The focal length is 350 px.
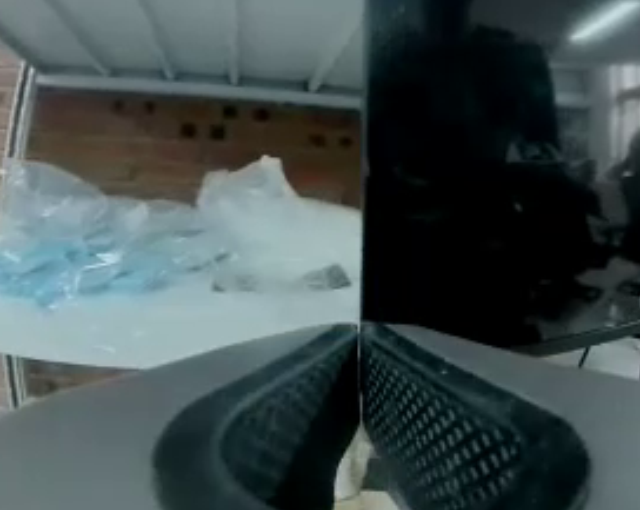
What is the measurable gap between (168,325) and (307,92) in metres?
0.771

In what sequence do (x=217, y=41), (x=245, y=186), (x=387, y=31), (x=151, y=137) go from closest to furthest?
(x=387, y=31) → (x=245, y=186) → (x=217, y=41) → (x=151, y=137)

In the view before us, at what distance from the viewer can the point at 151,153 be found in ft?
2.931

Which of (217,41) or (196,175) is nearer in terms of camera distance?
(217,41)

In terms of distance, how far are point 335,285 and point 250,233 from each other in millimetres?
156

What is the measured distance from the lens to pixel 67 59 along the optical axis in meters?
0.675

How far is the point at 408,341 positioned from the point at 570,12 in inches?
12.44

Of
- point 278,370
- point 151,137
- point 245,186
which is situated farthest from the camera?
point 151,137

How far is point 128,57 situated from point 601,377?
92.1 cm

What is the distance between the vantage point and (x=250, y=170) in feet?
1.481

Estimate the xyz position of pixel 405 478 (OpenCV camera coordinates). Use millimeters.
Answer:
(24, 69, 103)

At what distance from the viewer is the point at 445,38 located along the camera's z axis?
9.03 inches

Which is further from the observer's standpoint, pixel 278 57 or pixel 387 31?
pixel 278 57

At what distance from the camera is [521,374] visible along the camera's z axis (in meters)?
0.077

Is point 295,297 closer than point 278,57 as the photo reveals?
Yes

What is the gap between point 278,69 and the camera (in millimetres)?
761

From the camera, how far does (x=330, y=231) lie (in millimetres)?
437

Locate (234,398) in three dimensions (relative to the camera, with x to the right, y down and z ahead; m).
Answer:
(-0.019, 0.032, 0.078)

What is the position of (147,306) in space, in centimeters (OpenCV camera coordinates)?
(-14.6, 4.9, 29.9)

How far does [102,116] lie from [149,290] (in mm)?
787

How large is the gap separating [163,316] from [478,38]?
347 mm

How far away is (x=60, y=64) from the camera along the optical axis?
27.52 inches

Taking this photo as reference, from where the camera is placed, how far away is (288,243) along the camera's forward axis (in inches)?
17.49
